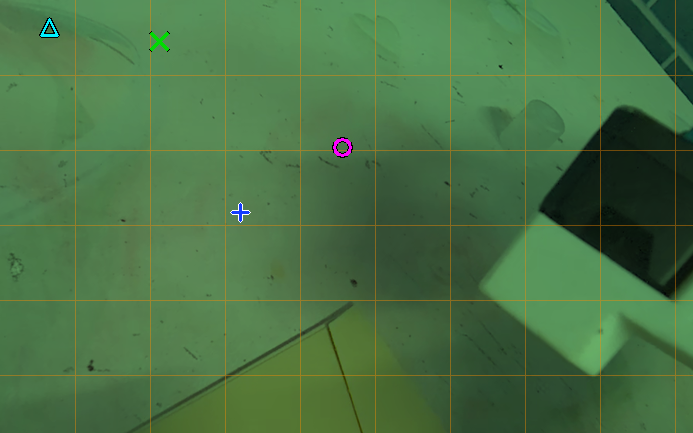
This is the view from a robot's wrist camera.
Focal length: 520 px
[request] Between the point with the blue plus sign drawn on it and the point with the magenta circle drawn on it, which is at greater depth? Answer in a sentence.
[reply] It would be the point with the magenta circle drawn on it.
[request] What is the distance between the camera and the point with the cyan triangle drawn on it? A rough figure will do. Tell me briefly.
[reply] Roughly 208 millimeters.
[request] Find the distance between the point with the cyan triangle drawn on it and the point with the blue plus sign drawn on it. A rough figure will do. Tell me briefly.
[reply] Around 103 millimeters.
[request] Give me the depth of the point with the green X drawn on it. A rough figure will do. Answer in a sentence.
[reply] The depth is 235 millimeters.
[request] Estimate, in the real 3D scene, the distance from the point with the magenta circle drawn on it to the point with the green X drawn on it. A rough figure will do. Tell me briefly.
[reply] approx 92 millimeters
